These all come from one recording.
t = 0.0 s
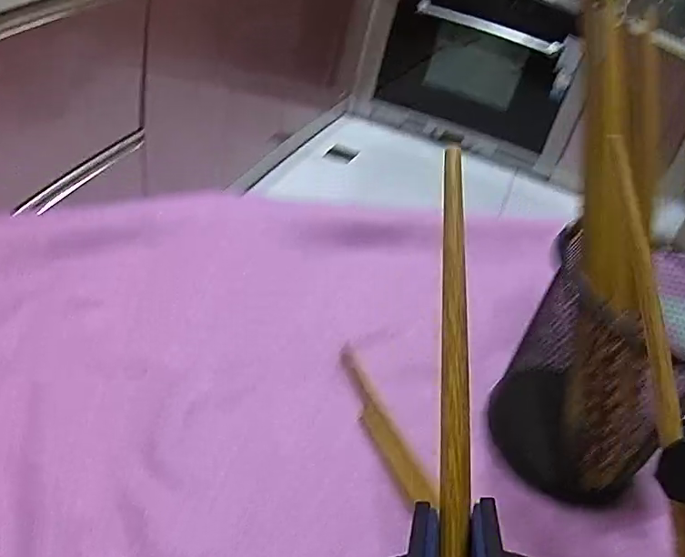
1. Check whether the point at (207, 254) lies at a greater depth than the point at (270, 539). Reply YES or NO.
YES.
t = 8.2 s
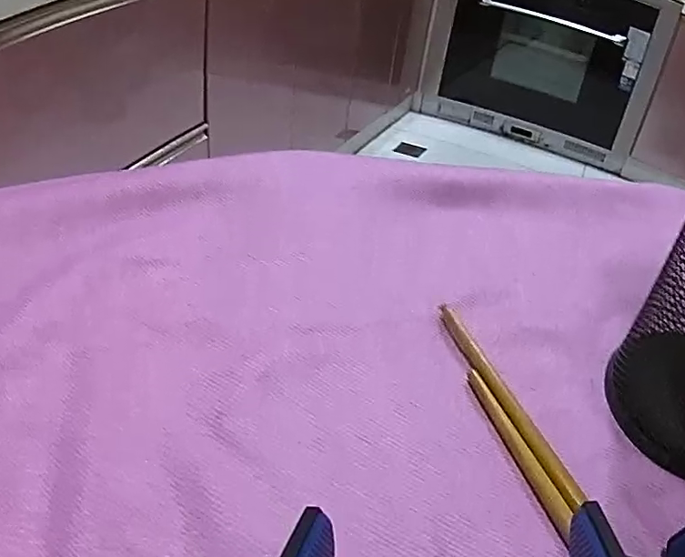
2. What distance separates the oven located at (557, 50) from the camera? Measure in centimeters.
184.5 centimetres.
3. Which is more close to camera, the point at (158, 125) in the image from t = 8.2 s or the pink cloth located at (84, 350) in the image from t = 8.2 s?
The pink cloth located at (84, 350) in the image from t = 8.2 s.
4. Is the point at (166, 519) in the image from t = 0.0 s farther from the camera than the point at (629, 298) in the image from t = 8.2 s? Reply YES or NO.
NO.
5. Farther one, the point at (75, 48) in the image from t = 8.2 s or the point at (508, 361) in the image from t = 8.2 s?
The point at (75, 48) in the image from t = 8.2 s.
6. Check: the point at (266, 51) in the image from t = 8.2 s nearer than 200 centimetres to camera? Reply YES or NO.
YES.
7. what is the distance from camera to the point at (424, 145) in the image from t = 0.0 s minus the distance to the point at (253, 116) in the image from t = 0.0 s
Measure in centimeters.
67.6 centimetres.
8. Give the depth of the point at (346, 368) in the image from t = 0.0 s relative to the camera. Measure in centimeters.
24.3 centimetres.
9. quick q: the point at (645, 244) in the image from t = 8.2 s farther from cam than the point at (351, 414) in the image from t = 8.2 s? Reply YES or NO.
YES.
